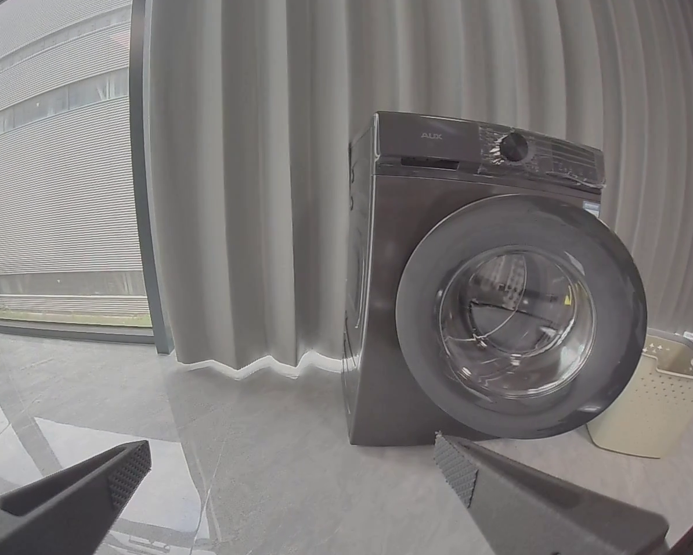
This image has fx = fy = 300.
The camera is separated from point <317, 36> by 823 mm.
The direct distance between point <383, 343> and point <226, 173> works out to 687 mm.
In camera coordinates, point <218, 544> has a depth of 460 mm.
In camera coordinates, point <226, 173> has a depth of 872 mm.
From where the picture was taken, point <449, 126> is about 565 mm away.
